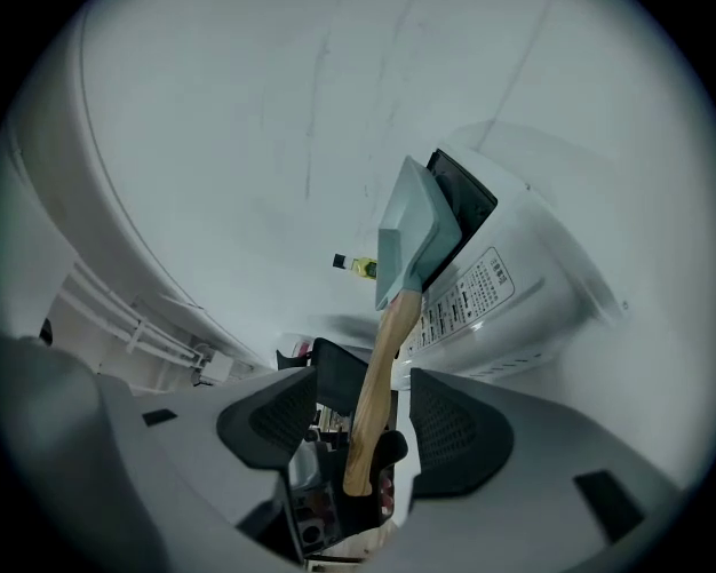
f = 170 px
[INFO] the spot at 451,391 camera range: 62 mm.
[INFO] camera range gap the spot at 279,227 over the spot at 359,192: 106 mm.
[INFO] distance from camera to the spot at 203,262: 663 mm.
